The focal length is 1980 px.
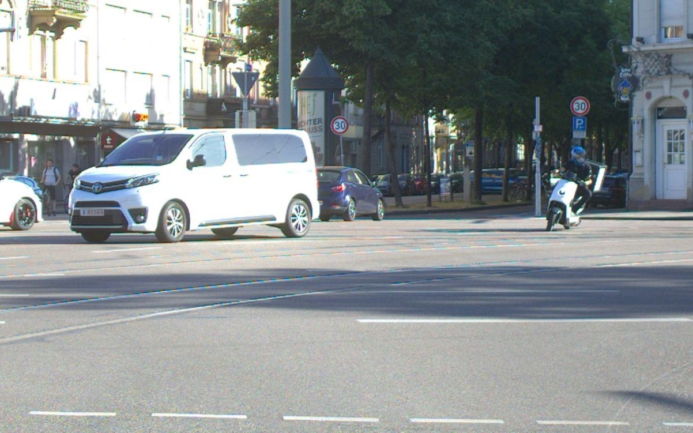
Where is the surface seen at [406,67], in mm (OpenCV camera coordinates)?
(2246, -5535, 73935)

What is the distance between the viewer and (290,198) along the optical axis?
1330 inches

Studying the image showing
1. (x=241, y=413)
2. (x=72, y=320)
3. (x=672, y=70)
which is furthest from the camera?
(x=672, y=70)

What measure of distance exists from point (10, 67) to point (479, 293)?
58.6 meters

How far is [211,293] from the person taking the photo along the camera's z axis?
1981cm

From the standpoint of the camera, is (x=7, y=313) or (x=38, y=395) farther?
(x=7, y=313)

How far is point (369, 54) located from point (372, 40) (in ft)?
9.44

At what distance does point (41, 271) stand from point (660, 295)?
7663 millimetres

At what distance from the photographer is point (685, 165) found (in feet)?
195

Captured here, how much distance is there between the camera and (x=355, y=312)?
58.6ft

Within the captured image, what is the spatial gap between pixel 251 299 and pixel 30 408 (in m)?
7.97

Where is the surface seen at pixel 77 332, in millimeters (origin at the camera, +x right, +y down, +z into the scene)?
(-2152, 926, 15785)

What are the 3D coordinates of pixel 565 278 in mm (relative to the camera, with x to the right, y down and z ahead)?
(2495, 698, 22619)

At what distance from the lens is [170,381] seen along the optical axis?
12.5m

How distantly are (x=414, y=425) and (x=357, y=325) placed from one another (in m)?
5.84

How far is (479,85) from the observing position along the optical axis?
7962 cm

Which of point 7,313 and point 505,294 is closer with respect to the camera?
point 7,313

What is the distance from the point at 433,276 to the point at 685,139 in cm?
3780

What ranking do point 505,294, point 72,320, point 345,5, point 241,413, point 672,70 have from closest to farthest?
point 241,413, point 72,320, point 505,294, point 672,70, point 345,5

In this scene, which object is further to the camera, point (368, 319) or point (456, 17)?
point (456, 17)

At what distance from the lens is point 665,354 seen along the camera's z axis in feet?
48.5

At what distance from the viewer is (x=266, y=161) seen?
3321cm

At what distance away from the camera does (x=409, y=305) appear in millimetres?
18810
